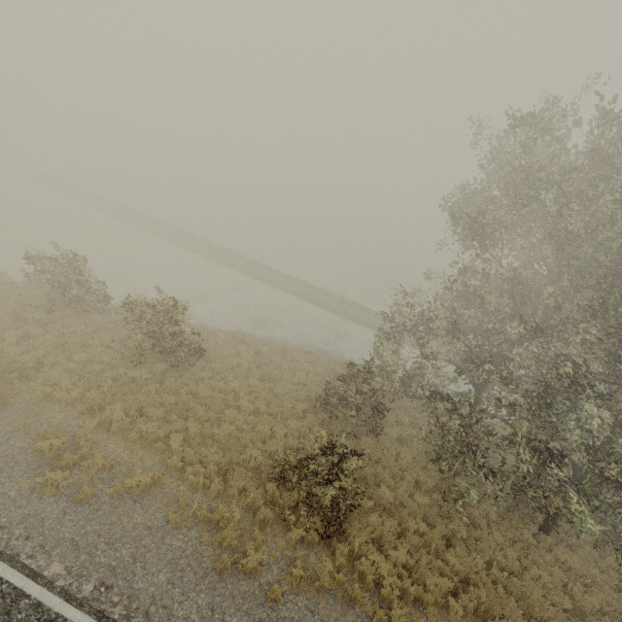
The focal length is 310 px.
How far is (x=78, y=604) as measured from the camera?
5777 mm

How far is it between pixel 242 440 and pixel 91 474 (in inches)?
174

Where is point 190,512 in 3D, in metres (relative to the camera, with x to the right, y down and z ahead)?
(-3.08, 5.17, 7.97)

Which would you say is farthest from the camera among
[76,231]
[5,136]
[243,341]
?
[5,136]

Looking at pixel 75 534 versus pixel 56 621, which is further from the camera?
pixel 75 534

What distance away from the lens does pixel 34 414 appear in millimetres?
9203

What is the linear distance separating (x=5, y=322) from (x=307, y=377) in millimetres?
13116

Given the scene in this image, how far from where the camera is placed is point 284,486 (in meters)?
9.91

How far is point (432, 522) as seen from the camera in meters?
10.7

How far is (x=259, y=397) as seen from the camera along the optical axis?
13859 mm

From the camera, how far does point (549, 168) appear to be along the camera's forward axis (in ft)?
33.9

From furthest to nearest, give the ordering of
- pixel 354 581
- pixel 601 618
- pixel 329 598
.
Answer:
pixel 601 618 → pixel 354 581 → pixel 329 598

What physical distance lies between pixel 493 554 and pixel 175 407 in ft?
39.2

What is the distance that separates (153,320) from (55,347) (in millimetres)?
4341

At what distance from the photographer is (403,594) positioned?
8156 mm

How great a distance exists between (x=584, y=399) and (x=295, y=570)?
31.2ft

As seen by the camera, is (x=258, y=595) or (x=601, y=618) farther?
(x=601, y=618)

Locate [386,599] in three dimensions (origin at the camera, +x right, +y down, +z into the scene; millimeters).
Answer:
(1887, 7221, 7793)

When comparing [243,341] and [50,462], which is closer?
[50,462]

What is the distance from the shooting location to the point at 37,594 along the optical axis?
5684mm

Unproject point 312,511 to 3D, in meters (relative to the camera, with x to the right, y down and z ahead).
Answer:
(0.04, 5.93, 9.19)
